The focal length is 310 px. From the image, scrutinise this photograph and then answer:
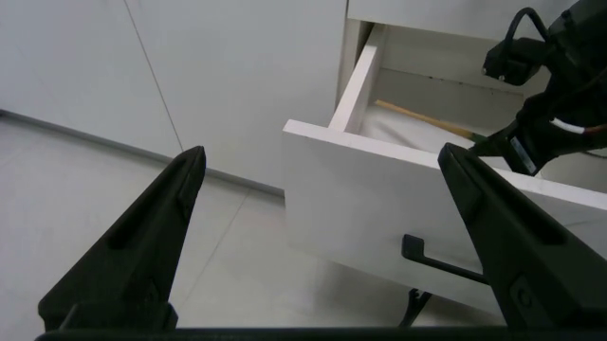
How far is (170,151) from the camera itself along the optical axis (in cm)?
80.0

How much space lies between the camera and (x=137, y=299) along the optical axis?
7.3 centimetres

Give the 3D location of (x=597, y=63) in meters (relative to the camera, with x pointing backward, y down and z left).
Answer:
(-0.276, -0.098, -0.267)

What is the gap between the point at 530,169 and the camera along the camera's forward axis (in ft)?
1.130

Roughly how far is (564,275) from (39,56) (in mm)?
962

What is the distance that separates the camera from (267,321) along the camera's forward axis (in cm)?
65.8

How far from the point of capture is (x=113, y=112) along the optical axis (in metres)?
0.761

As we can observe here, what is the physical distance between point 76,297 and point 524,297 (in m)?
0.109

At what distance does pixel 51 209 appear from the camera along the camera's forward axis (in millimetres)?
819

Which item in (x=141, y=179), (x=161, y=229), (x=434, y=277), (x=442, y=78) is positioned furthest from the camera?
(x=141, y=179)

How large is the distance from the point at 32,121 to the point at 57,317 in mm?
1285

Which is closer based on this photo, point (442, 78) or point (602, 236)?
point (602, 236)

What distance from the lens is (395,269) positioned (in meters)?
0.390

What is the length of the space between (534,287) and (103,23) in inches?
28.83

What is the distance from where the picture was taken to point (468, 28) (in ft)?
1.301

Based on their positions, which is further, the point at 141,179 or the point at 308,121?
the point at 141,179

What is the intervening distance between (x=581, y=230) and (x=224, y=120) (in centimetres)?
58.4

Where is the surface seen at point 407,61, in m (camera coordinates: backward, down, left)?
(-0.635, -0.231, -0.218)

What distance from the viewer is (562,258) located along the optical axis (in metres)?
0.075

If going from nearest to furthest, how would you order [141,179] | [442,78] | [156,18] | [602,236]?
[602,236] → [156,18] → [442,78] → [141,179]

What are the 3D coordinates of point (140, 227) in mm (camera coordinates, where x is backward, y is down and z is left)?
(-87, 15, 45)

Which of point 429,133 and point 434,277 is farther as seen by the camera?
point 429,133
